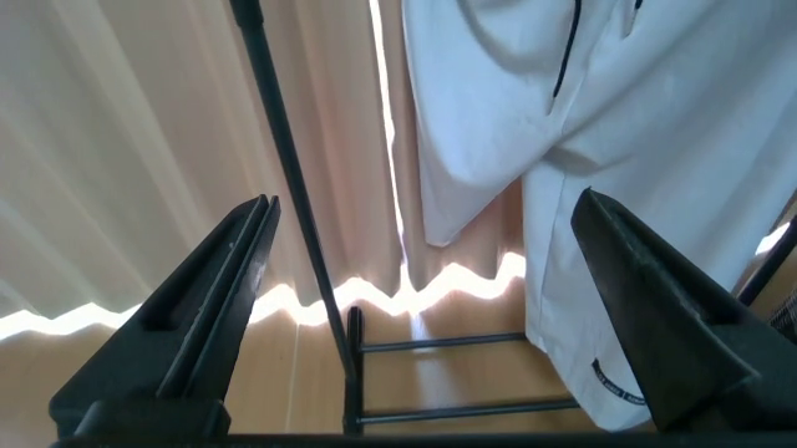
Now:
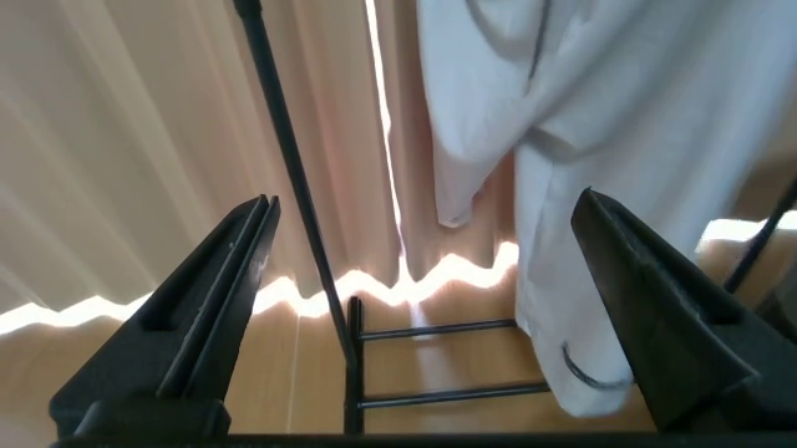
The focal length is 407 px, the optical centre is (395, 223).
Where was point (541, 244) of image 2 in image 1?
[551, 262]
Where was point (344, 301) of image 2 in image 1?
[343, 311]
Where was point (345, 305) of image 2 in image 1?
[345, 315]
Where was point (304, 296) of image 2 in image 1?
[303, 304]
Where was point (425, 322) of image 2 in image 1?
[427, 335]
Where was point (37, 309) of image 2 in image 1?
[30, 316]
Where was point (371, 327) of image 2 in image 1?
[372, 339]
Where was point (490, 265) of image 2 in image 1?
[493, 276]
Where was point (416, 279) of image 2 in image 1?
[418, 288]
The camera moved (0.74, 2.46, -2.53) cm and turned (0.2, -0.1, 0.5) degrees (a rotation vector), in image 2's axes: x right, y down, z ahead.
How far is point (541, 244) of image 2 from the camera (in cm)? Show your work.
Same point in image 1: (551, 262)
Lens distortion: small
Without the rotation = (551, 262) rotated by (-0.2, 0.1, -0.5) degrees = (552, 262)
Disparity in y = 262 - 244 = 18 px
Pixels from centre = 262 - 223 = 39 px
Depth = (focal length · move down - pixels from centre · move ahead) / disparity = (407 · 2.46 - 39 · (-2.53)) / 18 = (1001.22 - (-98.67)) / 18 = 1099.89 / 18 = 61.1 cm
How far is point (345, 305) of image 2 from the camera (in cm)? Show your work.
Same point in image 1: (345, 315)
Lens distortion: small
Without the rotation = (345, 315) rotated by (-0.2, 0.1, -0.5) degrees = (346, 317)
Disparity in y = 317 - 305 = 12 px
Pixels from centre = 317 - 223 = 94 px
Depth = (focal length · move down - pixels from centre · move ahead) / disparity = (407 · 2.46 - 94 · (-2.53)) / 12 = (1001.22 - (-237.82)) / 12 = 1239.04 / 12 = 103.3 cm
